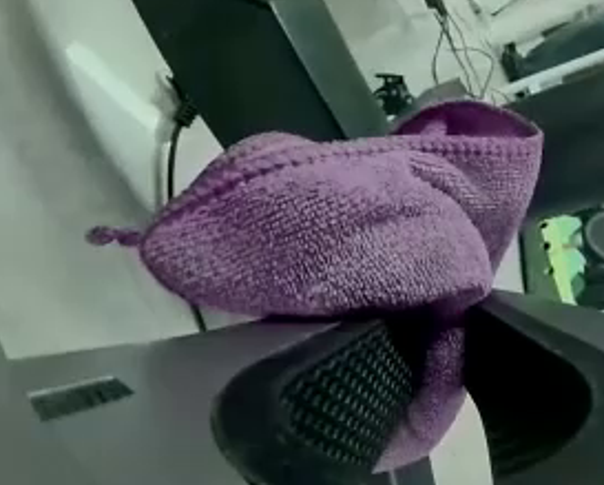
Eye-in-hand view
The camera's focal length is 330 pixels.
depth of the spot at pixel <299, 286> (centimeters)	9.4
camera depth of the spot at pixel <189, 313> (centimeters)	23.0
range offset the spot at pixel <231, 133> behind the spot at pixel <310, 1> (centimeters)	3.7
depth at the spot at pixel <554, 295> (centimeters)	67.2
